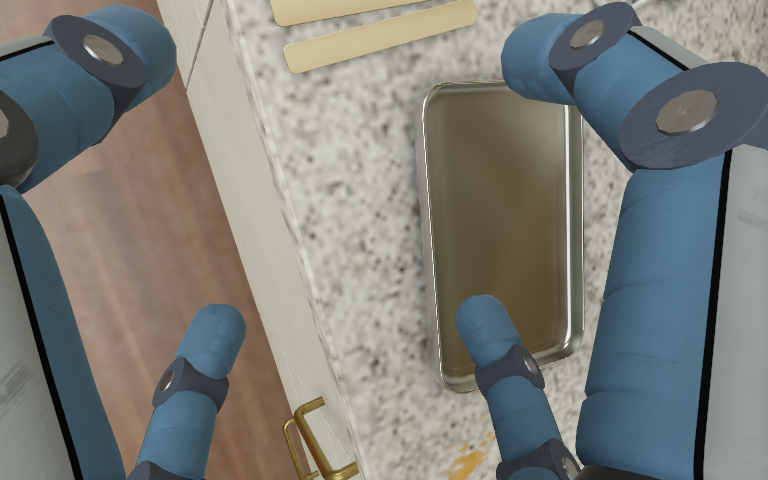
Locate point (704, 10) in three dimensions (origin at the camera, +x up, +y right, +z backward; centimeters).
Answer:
(21.8, 30.5, -45.5)

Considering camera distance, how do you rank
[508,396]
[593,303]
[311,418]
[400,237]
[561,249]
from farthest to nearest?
[311,418] → [593,303] → [561,249] → [400,237] → [508,396]

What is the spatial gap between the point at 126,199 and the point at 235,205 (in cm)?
38.3

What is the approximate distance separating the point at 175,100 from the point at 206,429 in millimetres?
1062

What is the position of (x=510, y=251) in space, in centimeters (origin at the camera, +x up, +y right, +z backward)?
(-1.0, 10.5, -39.7)

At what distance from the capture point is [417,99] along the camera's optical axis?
346mm

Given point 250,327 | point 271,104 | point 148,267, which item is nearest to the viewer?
point 271,104

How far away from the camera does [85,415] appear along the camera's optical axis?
0.152 ft

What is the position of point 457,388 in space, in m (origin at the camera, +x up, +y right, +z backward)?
(-0.119, 0.059, -0.384)

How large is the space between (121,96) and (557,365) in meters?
0.438

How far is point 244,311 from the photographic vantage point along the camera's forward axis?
1178 millimetres

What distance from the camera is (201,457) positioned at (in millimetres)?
130

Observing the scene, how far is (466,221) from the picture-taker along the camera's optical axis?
37.5 centimetres

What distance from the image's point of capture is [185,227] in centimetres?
109.4

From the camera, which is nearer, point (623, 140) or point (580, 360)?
point (623, 140)

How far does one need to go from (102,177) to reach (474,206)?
0.928 m

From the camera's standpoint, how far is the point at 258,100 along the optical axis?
11.88 inches

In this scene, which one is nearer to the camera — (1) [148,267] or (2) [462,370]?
(2) [462,370]

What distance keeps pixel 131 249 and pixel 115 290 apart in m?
0.097

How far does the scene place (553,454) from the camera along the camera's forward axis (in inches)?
4.90

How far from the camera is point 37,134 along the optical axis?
0.203 feet

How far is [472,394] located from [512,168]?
19.2cm
